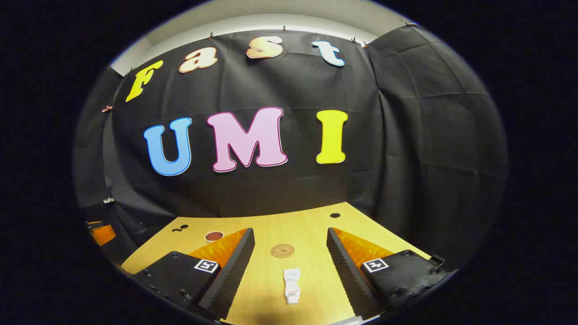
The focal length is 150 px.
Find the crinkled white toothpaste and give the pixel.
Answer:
[292, 286]

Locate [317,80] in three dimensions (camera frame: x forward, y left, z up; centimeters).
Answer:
(68.1, -15.2, 50.8)

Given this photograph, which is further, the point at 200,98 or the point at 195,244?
the point at 200,98

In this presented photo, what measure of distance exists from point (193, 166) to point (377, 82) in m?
1.256

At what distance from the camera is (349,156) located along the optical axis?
0.779 meters

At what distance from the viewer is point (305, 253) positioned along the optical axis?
0.435 m

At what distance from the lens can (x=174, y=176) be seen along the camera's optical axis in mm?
630

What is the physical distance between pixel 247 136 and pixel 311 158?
1.120 ft

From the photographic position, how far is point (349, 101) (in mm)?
729

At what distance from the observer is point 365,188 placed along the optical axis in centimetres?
81.5

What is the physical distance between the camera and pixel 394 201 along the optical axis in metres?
0.653

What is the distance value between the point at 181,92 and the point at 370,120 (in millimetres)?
1118

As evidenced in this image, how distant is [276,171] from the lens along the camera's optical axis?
2.385 feet

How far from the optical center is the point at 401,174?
25.20 inches

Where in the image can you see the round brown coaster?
(282,250)

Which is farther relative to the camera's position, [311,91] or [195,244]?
[311,91]

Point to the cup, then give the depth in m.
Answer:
(214, 236), 0.435 m

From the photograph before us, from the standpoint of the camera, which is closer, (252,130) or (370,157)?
(252,130)

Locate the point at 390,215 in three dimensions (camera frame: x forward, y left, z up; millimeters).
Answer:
(661, -594, -345)

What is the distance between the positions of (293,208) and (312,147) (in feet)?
1.300
